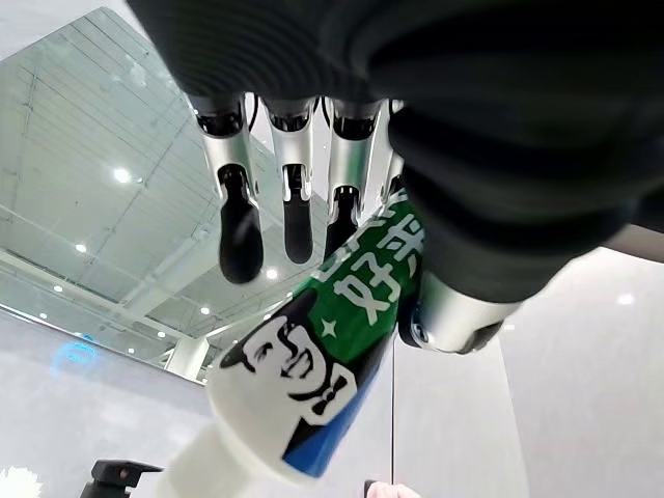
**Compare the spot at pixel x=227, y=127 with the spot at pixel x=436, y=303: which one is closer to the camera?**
the spot at pixel x=436, y=303

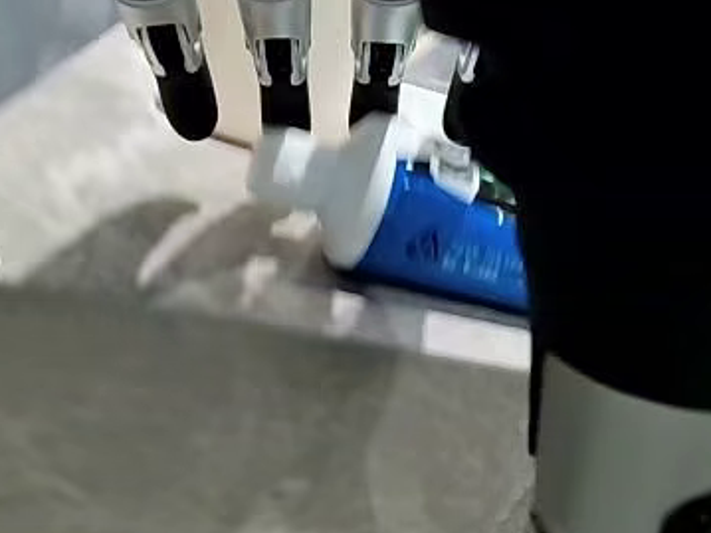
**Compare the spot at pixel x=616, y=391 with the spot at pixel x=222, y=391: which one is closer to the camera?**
the spot at pixel x=616, y=391

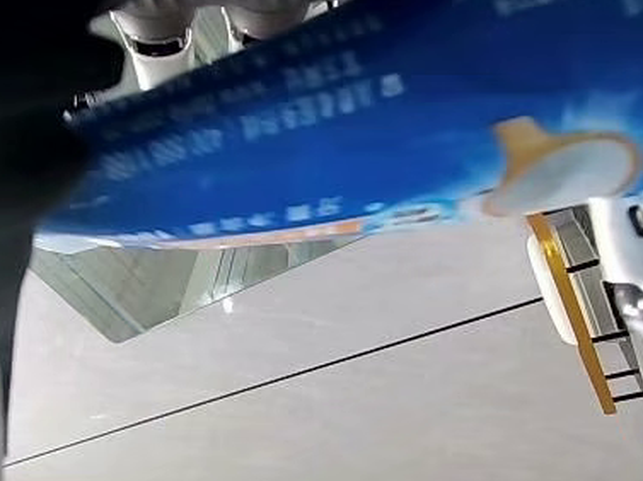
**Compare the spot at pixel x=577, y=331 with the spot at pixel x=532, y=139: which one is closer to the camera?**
the spot at pixel x=532, y=139

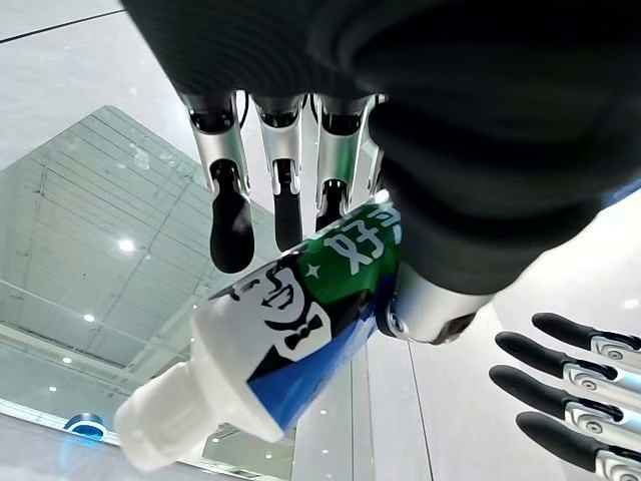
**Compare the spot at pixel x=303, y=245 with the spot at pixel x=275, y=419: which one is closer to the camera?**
the spot at pixel x=275, y=419

